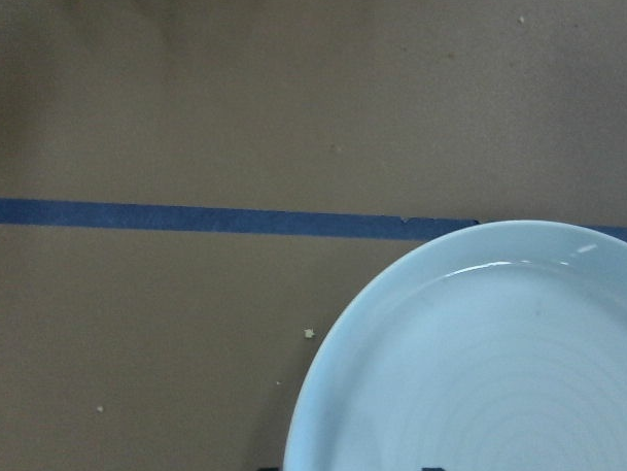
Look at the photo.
<question>Does the camera see pixel (621,3) from a shorter distance than pixel (263,234)? Return a boolean.</question>
<answer>false</answer>
<question>Does the camera see pixel (29,379) from a shorter distance than pixel (230,79)? Return a boolean.</question>
<answer>true</answer>
<question>Does the camera see pixel (268,344) from a shorter distance than pixel (502,116)? Return a boolean.</question>
<answer>true</answer>
<question>Quick check: how far is pixel (263,234) from pixel (92,113)? I need it in cm.</question>
<answer>8.3 cm</answer>
<question>Say the depth of pixel (92,113). I need it in cm.</question>
<answer>19.0 cm</answer>
<question>Estimate the distance that separates pixel (268,344) and pixel (621,3). I need it in cm.</question>
<answer>23.6 cm</answer>
<question>how far apart pixel (29,379) and pixel (230,79)
I need it in cm.</question>
<answer>13.5 cm</answer>
